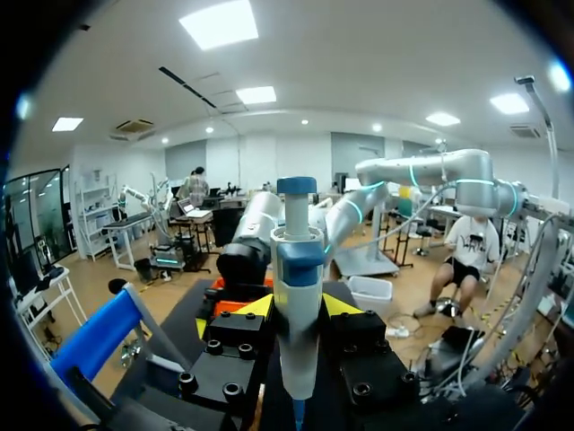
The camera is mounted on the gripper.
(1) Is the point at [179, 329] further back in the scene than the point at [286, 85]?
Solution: no
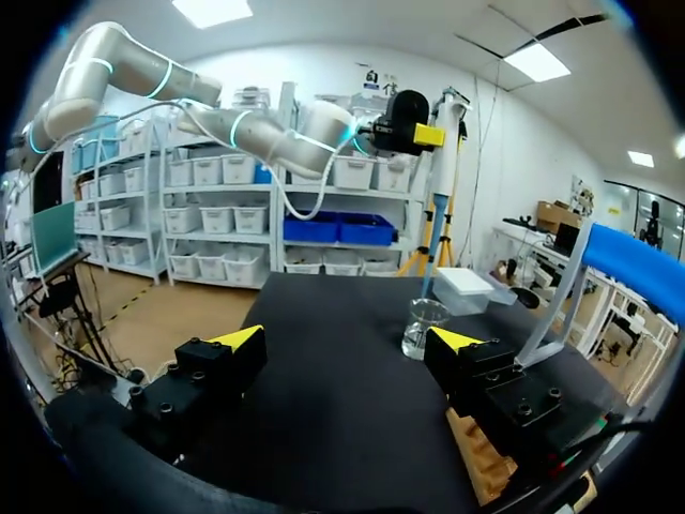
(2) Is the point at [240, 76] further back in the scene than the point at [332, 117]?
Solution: yes
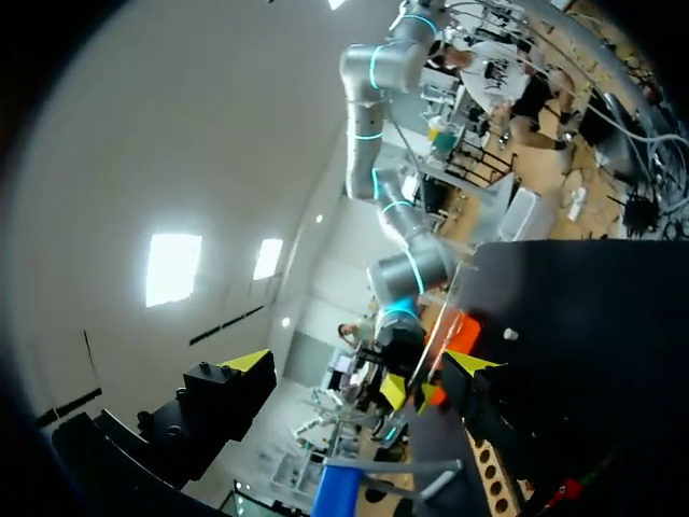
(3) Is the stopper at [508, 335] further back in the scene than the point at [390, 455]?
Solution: no
